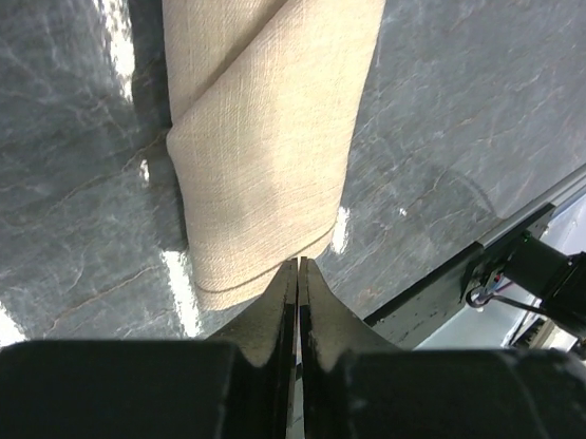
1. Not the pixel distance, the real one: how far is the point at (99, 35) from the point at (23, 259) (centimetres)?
about 8.1 centimetres
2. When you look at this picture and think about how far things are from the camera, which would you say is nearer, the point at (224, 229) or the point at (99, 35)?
the point at (99, 35)
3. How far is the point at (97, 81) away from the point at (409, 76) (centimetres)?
about 16.1 centimetres
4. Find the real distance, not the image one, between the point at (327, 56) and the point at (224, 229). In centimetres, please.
about 7.4 centimetres
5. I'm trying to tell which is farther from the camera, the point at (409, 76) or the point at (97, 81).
the point at (409, 76)
